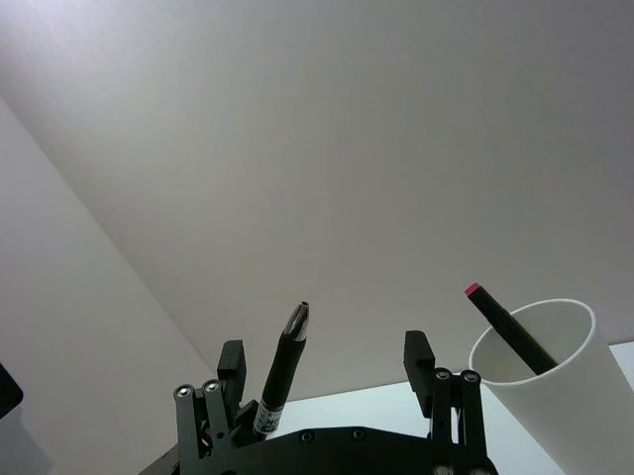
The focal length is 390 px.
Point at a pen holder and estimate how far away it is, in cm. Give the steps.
Pixel: (576, 408)
Endpoints: (527, 430), (612, 355)
Apparent span = √((612 − 527)² + (430 − 355)²) = 113 px
Real span ≈ 6.9 cm
Distance from the camera = focal length × real span / apparent span = 390 × 6.9 / 113 = 23.8 cm
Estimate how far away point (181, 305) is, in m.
0.868
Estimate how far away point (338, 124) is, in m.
0.429
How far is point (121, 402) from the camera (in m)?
0.740
